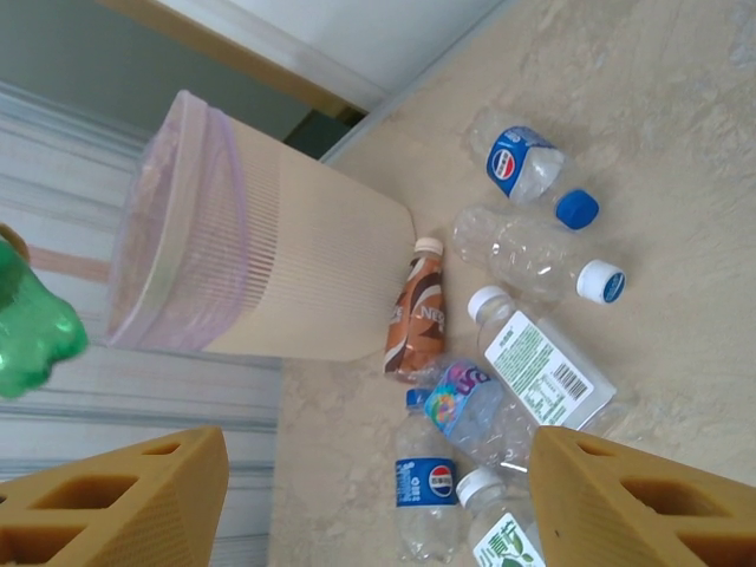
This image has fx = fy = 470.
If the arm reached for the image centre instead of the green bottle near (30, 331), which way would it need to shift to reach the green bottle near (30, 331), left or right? left
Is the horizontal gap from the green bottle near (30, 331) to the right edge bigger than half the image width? yes
